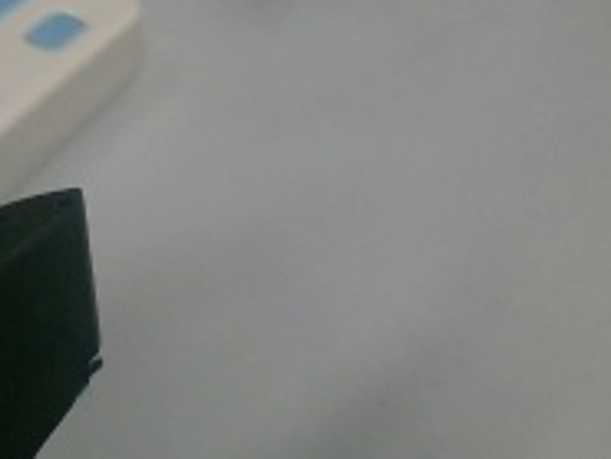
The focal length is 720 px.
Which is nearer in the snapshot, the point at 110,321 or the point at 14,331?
the point at 14,331

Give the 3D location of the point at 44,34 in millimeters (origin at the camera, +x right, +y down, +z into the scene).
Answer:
(-81, -61, 228)

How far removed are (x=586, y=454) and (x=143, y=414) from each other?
12.7cm

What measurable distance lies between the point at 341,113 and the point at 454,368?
0.353 feet

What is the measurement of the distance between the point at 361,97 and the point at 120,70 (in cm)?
9.2

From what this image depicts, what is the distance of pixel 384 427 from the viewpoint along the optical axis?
8.10 inches

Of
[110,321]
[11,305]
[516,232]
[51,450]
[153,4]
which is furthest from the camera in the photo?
[153,4]

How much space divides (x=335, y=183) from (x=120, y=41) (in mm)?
86

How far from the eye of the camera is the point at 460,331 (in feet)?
0.746

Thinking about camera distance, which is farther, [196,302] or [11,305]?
[196,302]

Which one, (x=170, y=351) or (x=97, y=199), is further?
(x=97, y=199)

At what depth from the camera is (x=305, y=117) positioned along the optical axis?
27.0 cm

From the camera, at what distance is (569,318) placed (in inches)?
9.35

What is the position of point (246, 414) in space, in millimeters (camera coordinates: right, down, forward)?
(-15, 50, 202)

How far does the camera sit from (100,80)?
9.40 inches

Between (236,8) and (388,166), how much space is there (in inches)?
3.91

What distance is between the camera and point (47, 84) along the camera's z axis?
0.712 feet

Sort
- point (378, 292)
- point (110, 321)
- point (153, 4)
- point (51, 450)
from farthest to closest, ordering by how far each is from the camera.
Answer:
1. point (153, 4)
2. point (378, 292)
3. point (110, 321)
4. point (51, 450)

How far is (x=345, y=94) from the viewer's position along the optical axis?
28.2cm

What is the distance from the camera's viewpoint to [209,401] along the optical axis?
0.665 ft

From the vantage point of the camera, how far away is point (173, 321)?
214mm

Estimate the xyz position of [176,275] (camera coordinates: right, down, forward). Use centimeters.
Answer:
(-3.8, 1.3, 22.3)
